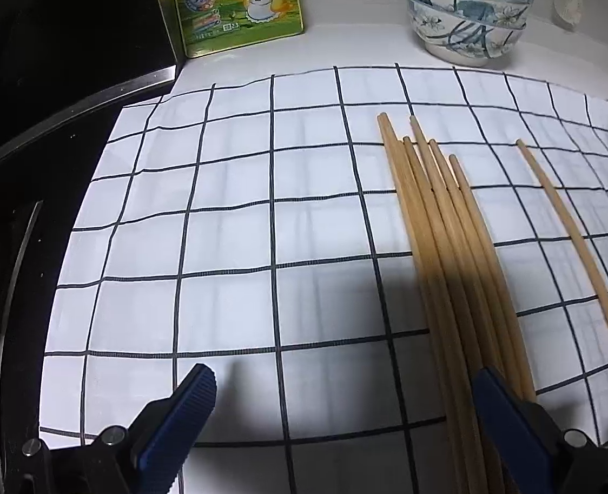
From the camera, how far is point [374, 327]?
136 mm.
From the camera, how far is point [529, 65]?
270 mm.
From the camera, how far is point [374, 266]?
151 mm.
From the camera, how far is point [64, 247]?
184 mm.
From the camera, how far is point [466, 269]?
144 mm.
